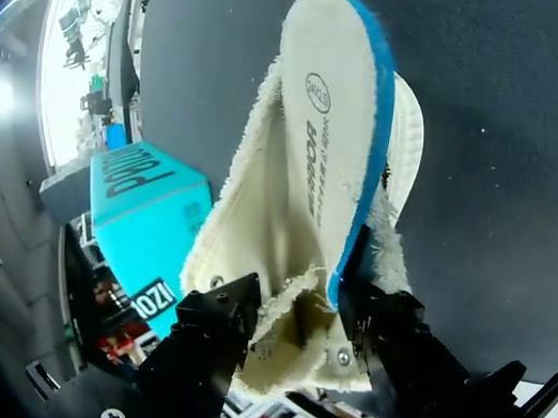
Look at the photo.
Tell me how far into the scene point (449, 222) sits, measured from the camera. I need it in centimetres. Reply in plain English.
Maybe 9.7 cm.
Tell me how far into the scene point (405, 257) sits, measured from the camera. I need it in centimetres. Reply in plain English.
Maybe 12.5 cm.
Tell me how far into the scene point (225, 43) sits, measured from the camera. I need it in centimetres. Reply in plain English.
Maybe 16.3 cm.
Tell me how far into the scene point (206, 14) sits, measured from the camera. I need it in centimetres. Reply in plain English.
Maybe 16.5 cm.
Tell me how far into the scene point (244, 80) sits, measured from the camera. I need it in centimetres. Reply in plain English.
Maybe 16.4 cm.
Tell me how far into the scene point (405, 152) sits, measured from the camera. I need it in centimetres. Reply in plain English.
Maybe 9.3 cm.
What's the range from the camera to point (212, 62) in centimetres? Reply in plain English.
That's 18.5 cm.
